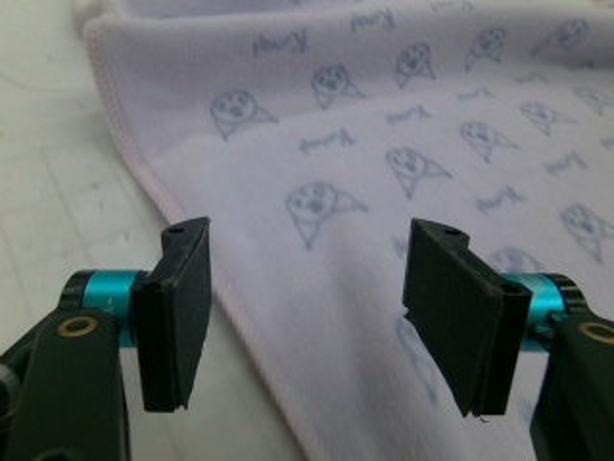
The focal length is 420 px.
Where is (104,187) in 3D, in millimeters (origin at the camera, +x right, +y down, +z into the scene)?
(-72, -15, 142)

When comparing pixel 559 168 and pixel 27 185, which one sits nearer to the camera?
pixel 27 185

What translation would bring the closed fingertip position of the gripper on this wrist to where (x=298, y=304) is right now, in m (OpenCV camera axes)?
(-0.002, 0.013, 0.001)

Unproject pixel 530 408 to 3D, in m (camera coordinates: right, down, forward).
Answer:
(0.056, 0.045, 0.110)

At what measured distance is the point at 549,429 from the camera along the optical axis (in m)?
0.069

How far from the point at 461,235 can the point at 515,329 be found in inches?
1.04

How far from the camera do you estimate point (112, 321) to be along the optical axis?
0.066 m

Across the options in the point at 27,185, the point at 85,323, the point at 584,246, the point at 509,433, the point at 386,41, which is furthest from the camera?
the point at 386,41

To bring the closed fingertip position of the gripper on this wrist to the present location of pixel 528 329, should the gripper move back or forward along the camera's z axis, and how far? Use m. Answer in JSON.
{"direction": "back", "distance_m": 0.034}

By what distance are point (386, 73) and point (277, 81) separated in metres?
0.063

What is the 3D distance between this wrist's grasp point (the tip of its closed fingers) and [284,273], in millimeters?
12

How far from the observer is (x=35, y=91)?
164 millimetres

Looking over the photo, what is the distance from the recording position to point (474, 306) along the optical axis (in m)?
0.078

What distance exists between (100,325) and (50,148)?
11.4 centimetres

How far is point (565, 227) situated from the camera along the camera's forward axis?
184mm

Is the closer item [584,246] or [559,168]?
[584,246]

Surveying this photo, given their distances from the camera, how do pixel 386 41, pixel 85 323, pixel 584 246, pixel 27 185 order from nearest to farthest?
1. pixel 85 323
2. pixel 27 185
3. pixel 584 246
4. pixel 386 41

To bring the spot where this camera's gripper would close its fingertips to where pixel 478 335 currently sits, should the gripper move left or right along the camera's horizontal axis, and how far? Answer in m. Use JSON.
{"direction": "right", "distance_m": 0.031}

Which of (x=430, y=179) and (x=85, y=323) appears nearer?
(x=85, y=323)

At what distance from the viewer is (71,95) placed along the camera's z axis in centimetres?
16.8

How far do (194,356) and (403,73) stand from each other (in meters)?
0.191

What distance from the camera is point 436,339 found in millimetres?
88

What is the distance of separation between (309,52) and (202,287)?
13.9cm

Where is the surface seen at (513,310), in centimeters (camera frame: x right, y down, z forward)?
(3.5, 1.4, 7.4)

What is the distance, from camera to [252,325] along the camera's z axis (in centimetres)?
11.5

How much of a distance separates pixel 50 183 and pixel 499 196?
0.179m

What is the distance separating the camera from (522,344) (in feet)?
0.263
